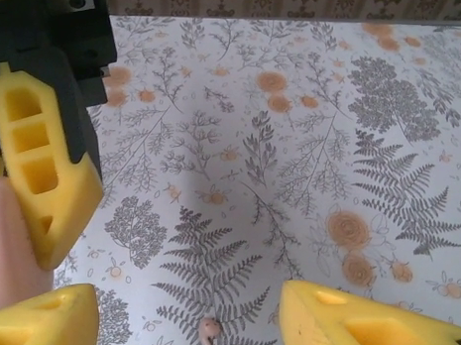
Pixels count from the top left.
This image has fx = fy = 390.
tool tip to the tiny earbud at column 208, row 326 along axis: 6.0in
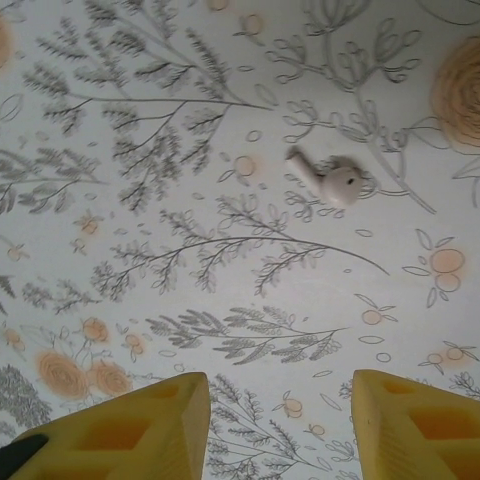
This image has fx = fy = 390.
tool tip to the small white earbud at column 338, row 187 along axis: 2.9in
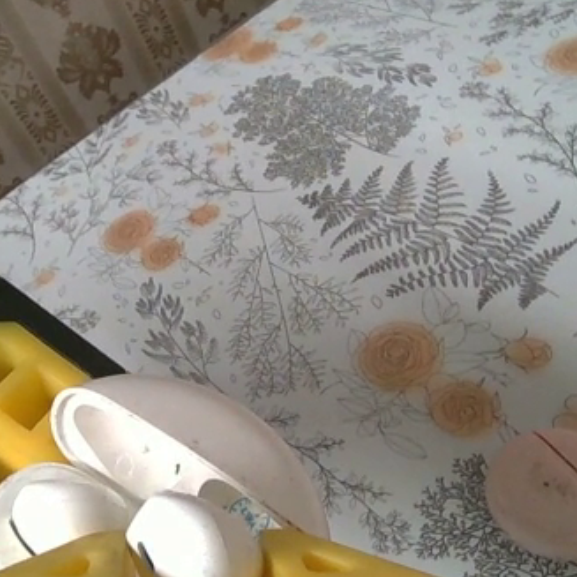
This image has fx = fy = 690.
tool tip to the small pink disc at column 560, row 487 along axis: 4.9in
